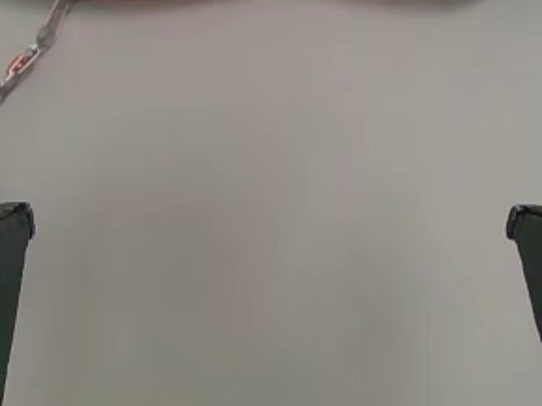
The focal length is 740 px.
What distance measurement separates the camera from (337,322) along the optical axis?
177 mm

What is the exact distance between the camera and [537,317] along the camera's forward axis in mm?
101

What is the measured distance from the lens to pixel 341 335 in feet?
0.57

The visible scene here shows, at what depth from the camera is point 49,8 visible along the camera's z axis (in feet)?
0.90

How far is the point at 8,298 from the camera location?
9.3 cm

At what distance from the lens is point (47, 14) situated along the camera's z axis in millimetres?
273

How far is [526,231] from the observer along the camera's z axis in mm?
104

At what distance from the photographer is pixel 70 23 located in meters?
0.27
